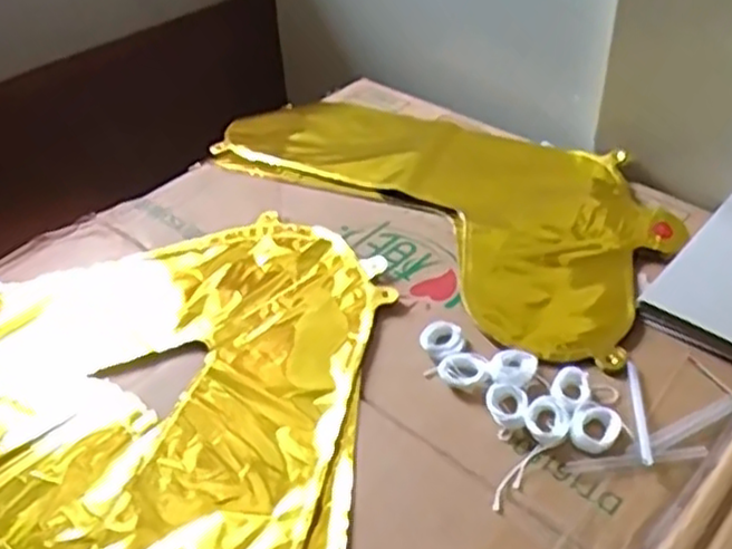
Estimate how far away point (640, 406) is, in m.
0.447
